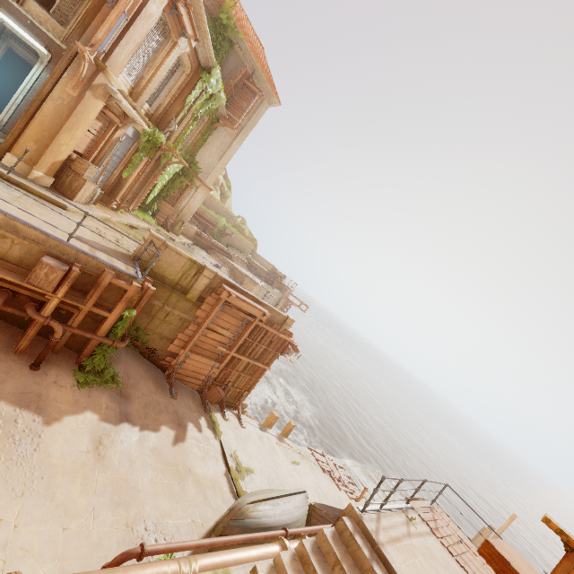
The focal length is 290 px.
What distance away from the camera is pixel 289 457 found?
51.6 feet

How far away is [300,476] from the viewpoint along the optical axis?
14.8 meters

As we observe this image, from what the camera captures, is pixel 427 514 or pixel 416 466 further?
pixel 416 466

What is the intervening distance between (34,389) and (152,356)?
16.1 ft

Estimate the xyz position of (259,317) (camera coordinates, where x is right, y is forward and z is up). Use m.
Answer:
(-1.24, 13.03, -1.36)

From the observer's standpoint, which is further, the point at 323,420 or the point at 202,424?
the point at 323,420

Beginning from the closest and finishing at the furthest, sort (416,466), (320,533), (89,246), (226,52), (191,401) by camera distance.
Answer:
(320,533)
(89,246)
(191,401)
(226,52)
(416,466)

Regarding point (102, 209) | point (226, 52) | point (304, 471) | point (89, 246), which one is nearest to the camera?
point (89, 246)

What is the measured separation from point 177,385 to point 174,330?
2.31 meters

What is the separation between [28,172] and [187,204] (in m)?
12.5

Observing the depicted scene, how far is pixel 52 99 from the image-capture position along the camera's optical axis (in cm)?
911

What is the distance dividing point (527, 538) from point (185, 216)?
69933 mm

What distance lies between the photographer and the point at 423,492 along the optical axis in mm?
33156

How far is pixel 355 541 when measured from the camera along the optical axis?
19.8 ft

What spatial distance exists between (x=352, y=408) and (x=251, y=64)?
1772 inches

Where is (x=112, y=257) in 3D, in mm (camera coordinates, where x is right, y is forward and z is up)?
(-5409, 8898, 904)

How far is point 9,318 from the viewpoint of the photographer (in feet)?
24.4

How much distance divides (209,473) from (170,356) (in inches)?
190

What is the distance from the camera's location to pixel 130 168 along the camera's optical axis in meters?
14.5

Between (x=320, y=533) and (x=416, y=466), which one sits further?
(x=416, y=466)

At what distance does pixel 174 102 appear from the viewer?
47.6 feet

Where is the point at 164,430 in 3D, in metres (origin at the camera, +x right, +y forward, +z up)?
(-4.05, 9.50, -4.74)

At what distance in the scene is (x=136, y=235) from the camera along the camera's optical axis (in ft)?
43.6
